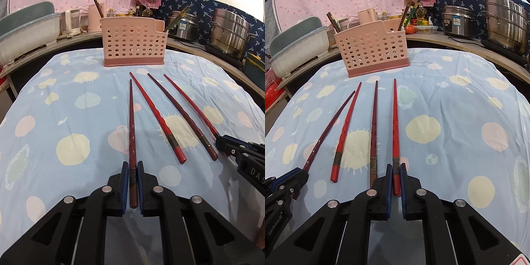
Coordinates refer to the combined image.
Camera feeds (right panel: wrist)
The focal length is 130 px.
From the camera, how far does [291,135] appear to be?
0.204 metres

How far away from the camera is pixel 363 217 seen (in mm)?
50

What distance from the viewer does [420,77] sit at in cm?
26.1

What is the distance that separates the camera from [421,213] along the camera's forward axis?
0.192ft

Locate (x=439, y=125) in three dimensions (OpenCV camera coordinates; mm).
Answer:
(57, -10, 166)

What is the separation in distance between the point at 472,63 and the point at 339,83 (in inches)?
15.78

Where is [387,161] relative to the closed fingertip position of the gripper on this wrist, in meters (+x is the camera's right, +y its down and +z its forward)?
(-0.012, -0.008, 0.013)

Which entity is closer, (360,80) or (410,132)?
(410,132)

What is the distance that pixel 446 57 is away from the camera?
13.06 inches

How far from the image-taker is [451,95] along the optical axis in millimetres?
203

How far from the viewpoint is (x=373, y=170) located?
133 mm

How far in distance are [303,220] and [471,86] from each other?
35.8 centimetres

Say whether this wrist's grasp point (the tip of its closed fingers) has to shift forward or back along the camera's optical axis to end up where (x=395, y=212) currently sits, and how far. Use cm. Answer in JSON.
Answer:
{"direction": "back", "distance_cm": 2.6}

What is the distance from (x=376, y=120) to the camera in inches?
7.38

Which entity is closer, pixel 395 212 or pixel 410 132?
pixel 395 212

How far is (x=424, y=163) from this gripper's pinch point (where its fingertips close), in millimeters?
31

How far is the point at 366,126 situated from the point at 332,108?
0.365 ft

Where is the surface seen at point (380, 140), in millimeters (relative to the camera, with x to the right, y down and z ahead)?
(-23, 10, 163)

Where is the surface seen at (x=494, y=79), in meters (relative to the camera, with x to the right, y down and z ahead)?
(0.248, -0.139, 0.231)

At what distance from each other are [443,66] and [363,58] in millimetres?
219

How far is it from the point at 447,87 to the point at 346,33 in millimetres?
284

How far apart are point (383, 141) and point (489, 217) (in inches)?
6.07

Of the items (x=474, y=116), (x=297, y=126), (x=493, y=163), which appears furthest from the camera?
(x=297, y=126)

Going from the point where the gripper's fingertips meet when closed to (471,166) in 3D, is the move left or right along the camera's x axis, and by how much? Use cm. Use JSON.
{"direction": "right", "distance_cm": 8.2}

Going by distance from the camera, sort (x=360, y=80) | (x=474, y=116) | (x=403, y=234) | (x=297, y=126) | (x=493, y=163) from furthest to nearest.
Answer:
(x=360, y=80) → (x=297, y=126) → (x=474, y=116) → (x=493, y=163) → (x=403, y=234)

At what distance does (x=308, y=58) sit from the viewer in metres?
0.518

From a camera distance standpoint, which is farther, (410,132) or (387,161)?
(410,132)
